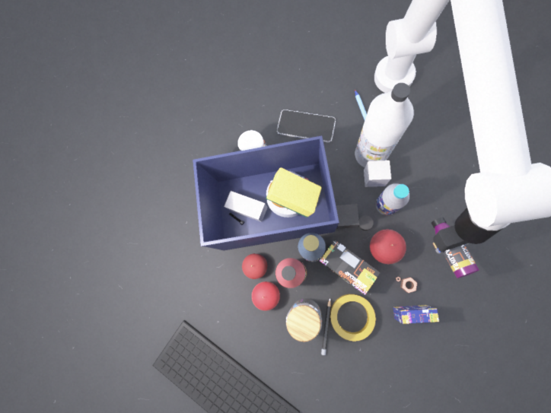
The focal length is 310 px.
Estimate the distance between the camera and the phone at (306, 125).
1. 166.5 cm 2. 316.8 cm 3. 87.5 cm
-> 3.
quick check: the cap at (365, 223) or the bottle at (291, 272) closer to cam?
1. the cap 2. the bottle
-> 2.
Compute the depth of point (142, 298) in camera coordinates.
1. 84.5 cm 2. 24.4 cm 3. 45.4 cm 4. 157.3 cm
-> 1.
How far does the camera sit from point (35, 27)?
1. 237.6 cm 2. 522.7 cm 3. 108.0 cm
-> 3.
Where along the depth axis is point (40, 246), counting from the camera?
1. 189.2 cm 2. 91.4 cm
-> 2.
